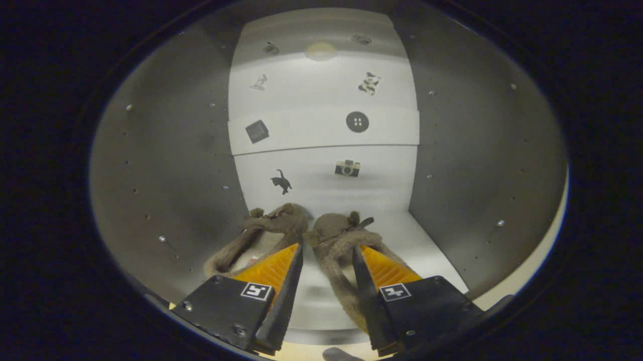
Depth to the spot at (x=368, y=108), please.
24.4 cm
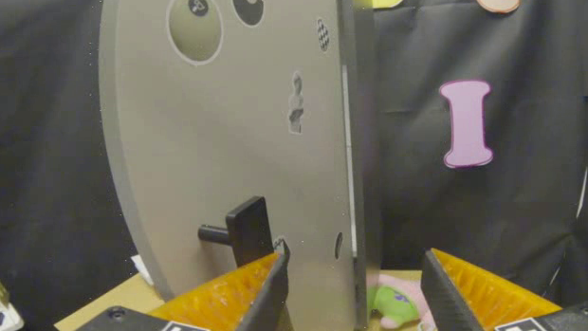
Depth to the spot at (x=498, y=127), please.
87.2 cm
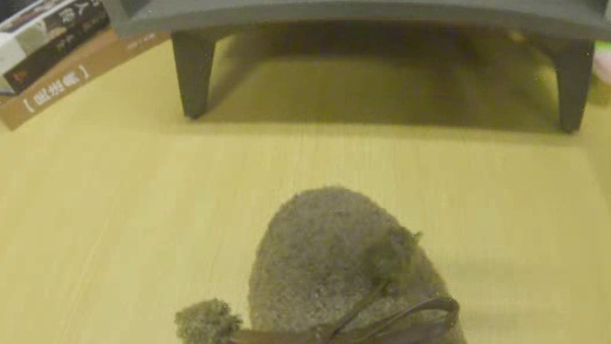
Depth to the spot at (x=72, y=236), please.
26.2 cm
